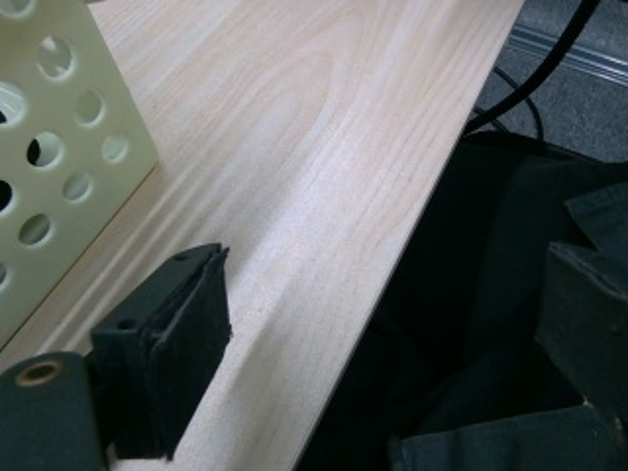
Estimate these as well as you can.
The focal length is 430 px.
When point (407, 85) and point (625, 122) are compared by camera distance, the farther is point (625, 122).
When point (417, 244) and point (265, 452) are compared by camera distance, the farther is point (417, 244).
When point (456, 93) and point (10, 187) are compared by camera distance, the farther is point (456, 93).
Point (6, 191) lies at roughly 10.4 cm from the camera.
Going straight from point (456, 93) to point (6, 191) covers 14.6 cm.
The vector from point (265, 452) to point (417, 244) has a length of 19.9 cm.
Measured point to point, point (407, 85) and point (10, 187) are 13.1 cm apart.
